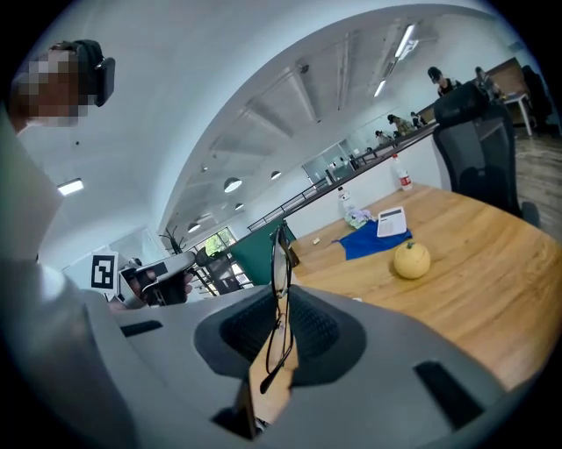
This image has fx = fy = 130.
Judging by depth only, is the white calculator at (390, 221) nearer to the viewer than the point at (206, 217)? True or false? true
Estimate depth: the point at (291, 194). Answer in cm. Looks like 616.8cm.
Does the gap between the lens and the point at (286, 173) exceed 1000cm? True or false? false
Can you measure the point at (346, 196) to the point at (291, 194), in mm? About 5572mm.
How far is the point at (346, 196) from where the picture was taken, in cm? Approximately 71.4cm.
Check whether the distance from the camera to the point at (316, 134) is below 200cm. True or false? false
